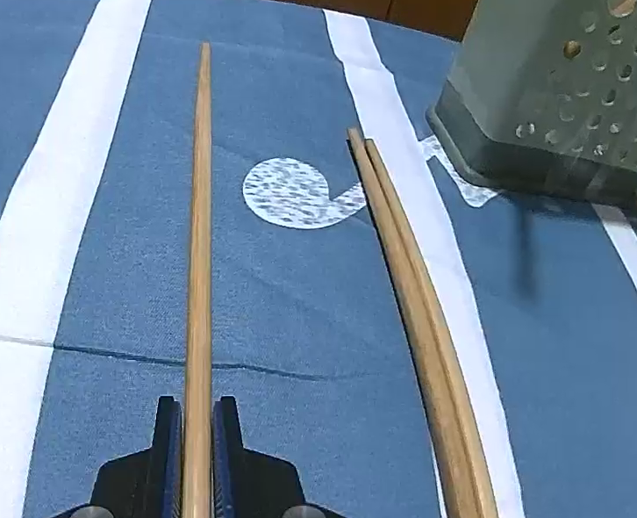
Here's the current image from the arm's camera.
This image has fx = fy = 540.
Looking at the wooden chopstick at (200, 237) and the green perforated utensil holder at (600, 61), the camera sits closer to the wooden chopstick.
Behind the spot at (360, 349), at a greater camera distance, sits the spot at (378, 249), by 1.2in.
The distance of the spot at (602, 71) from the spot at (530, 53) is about 1.5in.
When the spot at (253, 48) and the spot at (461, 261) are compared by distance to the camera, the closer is the spot at (461, 261).
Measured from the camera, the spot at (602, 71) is 7.9in away.
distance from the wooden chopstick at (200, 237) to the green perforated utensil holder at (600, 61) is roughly 7.1in
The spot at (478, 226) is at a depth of 8.6in.
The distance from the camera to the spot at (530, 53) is 7.6in.
